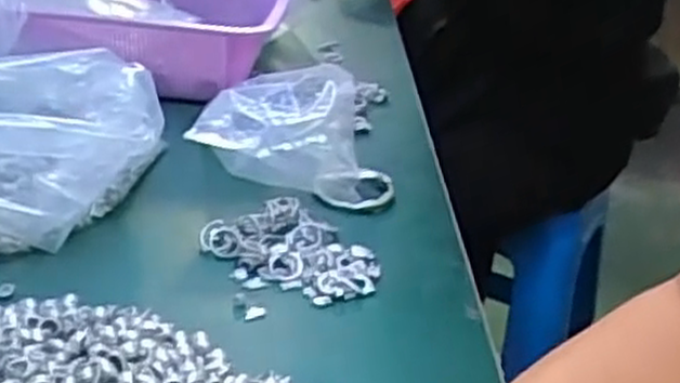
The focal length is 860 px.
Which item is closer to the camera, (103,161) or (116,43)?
(103,161)

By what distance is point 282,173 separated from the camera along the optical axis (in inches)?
24.38

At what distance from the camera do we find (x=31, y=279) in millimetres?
489

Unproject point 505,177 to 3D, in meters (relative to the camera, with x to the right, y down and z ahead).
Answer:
(0.215, -0.018, 1.136)

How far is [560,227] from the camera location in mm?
1253

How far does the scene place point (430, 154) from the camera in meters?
0.71

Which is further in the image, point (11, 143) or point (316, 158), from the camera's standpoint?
point (316, 158)

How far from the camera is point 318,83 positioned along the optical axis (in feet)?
2.13

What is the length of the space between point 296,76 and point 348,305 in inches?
8.71

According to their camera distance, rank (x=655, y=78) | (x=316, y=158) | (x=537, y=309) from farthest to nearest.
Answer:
(x=537, y=309)
(x=655, y=78)
(x=316, y=158)

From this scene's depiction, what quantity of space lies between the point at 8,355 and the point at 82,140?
0.587ft

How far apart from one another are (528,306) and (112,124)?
35.28 inches

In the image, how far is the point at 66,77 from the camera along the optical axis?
611 mm

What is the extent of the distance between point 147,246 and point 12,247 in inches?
3.27

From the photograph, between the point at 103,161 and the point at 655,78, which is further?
the point at 655,78

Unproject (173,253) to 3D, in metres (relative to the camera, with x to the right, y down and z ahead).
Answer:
(-0.105, 0.039, 0.543)

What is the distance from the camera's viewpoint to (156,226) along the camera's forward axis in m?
0.57

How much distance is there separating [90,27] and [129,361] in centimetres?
42.4

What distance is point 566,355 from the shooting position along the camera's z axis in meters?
0.36

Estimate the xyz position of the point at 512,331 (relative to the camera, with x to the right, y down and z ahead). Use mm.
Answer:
(259, 210, 1325)

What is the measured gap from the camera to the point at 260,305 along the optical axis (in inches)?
19.35

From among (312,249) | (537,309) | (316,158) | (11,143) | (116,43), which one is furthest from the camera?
(537,309)

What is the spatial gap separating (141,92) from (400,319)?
234mm
